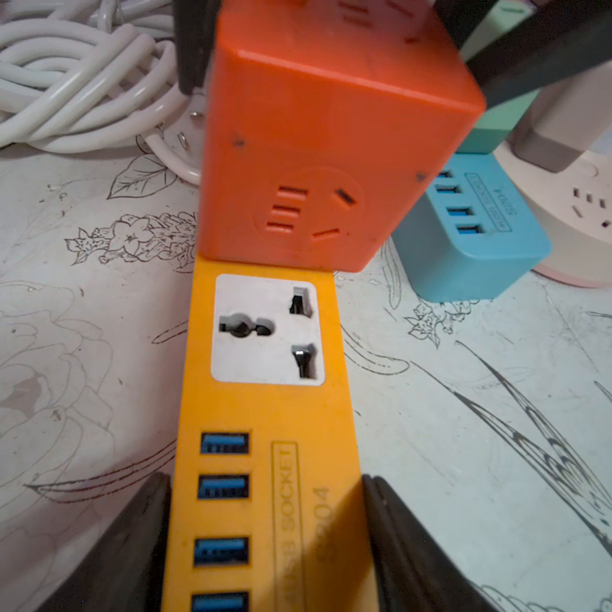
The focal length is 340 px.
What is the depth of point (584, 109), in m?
0.146
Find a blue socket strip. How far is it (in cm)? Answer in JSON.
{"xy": [473, 239], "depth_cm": 13.4}
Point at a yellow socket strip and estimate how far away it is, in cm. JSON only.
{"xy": [261, 424], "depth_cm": 8.5}
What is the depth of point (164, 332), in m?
0.131
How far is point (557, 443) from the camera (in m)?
0.132
